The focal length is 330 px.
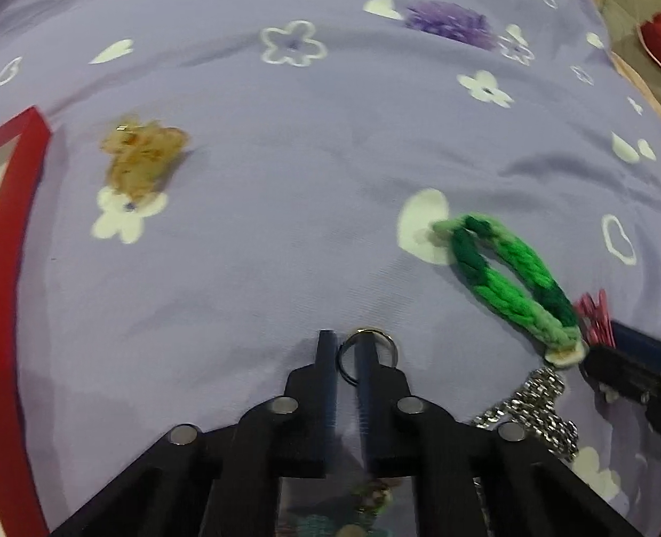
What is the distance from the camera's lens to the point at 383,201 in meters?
0.150

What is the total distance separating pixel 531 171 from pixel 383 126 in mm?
97

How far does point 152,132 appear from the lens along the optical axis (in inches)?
5.08

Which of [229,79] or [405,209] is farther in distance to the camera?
[229,79]

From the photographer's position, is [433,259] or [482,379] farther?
[433,259]

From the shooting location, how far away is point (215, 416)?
106 mm

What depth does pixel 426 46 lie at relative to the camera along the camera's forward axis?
20.0cm

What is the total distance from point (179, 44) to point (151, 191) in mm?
130

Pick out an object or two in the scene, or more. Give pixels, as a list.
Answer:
- small metal ring (368, 357)
- red-rimmed white tray (8, 281)

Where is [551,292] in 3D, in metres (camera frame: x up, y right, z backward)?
(-0.012, 0.102, -0.128)

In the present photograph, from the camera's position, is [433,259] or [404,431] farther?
[433,259]

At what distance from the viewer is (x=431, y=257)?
0.465ft

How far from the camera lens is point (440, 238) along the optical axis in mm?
146

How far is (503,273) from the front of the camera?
0.141 metres

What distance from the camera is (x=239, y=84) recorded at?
0.170 m

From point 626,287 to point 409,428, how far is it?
0.569ft

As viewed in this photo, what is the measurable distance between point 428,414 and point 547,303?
9.5 centimetres

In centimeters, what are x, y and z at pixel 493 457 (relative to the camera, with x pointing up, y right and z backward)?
(-4.5, 3.8, -6.2)
